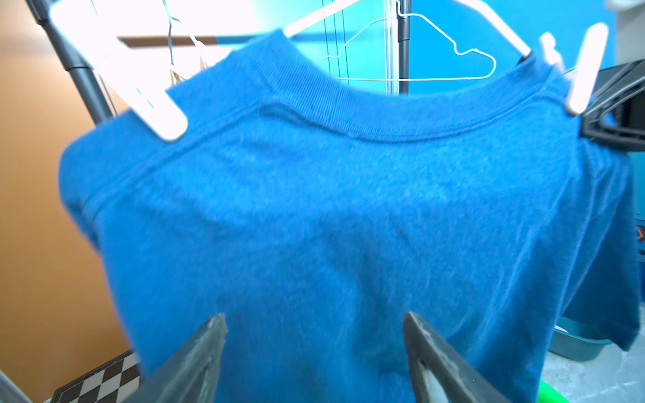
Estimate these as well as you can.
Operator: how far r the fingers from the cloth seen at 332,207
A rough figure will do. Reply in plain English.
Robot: My estimate: 57 mm.
